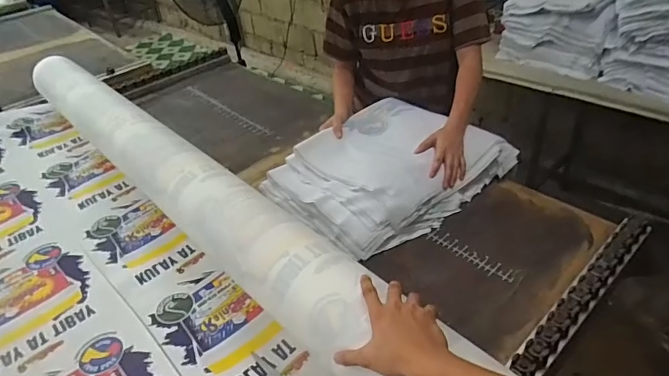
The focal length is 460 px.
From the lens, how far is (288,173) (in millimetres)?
1181

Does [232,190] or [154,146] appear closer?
[232,190]

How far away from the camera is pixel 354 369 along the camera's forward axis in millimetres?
616

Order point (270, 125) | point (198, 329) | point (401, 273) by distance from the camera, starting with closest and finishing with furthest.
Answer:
point (198, 329), point (401, 273), point (270, 125)

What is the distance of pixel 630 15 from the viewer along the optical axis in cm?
167.3

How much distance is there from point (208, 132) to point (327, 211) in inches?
24.21

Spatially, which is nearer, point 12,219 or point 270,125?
point 12,219

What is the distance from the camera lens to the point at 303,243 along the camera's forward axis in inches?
30.15

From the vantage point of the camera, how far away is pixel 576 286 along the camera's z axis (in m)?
0.838

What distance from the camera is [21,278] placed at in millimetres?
1017

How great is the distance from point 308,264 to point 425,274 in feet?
1.017

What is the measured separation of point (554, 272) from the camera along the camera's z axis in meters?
0.912

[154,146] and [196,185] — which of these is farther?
[154,146]

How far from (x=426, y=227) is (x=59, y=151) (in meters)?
1.165

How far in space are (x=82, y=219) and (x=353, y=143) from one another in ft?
2.331

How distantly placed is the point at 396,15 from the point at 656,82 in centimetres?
107.9

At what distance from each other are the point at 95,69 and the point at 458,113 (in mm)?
2004

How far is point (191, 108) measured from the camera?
1.640 meters

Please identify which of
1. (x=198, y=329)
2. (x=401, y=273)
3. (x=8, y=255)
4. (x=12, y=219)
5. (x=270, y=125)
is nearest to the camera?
(x=198, y=329)

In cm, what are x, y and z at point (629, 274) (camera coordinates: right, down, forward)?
(113.8, 33.5, 178.6)

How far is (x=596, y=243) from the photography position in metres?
0.958

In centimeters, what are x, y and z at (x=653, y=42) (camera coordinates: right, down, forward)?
(113.8, -51.9, 165.3)

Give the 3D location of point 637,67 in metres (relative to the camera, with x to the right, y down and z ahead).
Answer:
(1.131, -0.451, 1.731)
